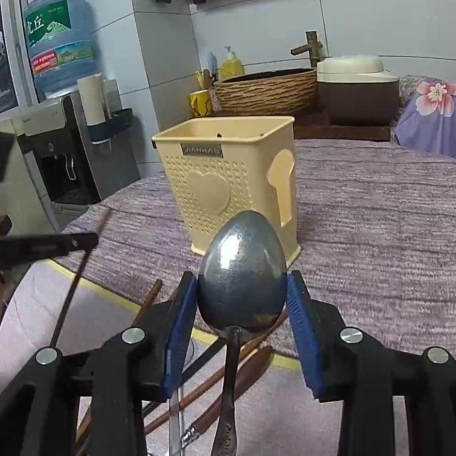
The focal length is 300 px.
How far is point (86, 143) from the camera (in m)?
0.930
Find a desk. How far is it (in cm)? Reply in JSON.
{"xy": [411, 221], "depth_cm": 34.4}
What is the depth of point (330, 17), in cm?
100.0
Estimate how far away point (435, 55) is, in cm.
90.6
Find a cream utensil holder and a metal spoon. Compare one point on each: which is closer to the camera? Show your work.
Cream utensil holder: at (227, 187), depth ≈ 28.0 cm
Metal spoon: at (241, 269), depth ≈ 11.6 cm
Comparison: 11.6 < 28.0
Answer: metal spoon
